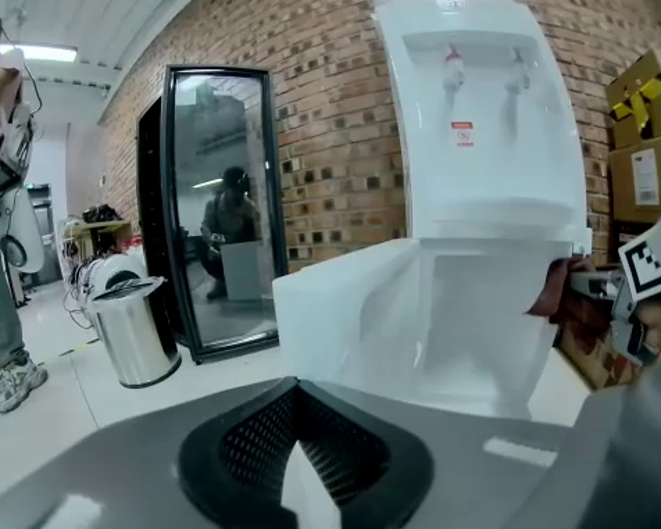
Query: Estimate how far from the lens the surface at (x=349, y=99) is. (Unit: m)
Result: roughly 0.675 m
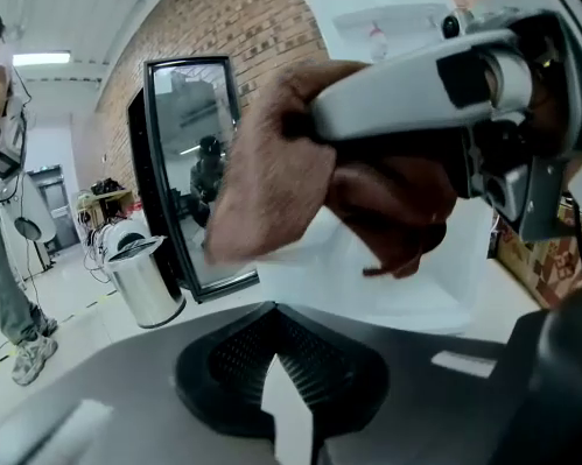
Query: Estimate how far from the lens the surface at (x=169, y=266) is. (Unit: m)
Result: roughly 0.653 m
